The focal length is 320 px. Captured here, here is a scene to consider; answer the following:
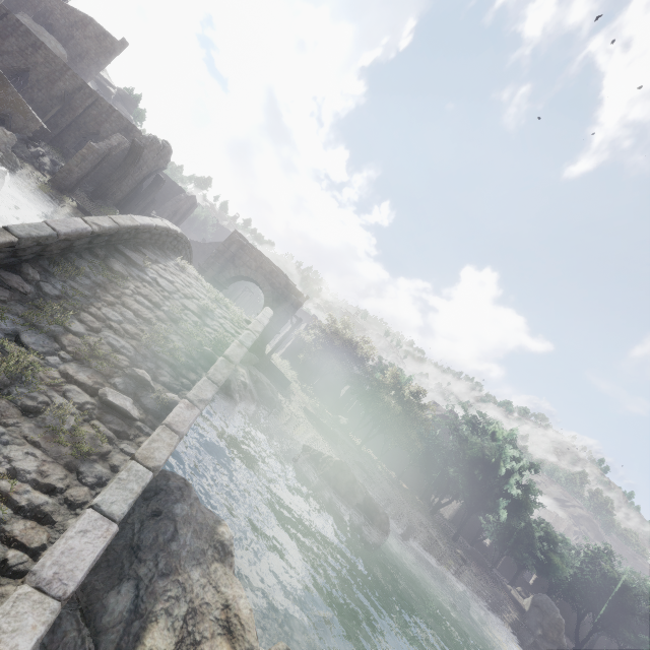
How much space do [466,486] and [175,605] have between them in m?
35.1

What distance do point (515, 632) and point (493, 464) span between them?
12.5 metres

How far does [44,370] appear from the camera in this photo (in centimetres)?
445

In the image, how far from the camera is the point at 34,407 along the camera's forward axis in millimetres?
3998

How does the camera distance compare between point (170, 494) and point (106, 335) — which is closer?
point (170, 494)

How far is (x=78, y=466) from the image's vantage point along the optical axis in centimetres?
387

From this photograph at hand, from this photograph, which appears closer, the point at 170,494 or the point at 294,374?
the point at 170,494

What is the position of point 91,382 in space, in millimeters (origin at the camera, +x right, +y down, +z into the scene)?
(-3474, 855, 4844)

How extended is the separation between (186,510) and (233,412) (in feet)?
32.6

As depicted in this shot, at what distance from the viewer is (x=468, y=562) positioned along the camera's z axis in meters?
30.6

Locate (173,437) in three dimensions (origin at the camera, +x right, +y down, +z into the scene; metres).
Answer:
(-2.02, 1.49, 4.32)

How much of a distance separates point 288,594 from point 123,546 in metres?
6.14

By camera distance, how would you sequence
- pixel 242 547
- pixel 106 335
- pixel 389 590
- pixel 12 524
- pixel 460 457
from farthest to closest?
pixel 460 457, pixel 389 590, pixel 242 547, pixel 106 335, pixel 12 524

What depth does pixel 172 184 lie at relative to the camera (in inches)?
1657

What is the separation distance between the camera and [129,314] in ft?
20.6

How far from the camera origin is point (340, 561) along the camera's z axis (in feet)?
42.3

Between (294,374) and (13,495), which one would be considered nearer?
(13,495)

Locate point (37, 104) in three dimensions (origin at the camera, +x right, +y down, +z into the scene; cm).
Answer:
(-2687, -2061, 3033)

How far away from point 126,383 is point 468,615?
2650 centimetres

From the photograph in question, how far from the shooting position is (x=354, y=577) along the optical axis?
41.7ft

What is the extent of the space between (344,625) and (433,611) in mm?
11145

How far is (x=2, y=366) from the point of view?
4004 mm

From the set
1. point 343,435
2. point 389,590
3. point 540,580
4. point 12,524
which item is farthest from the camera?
point 540,580
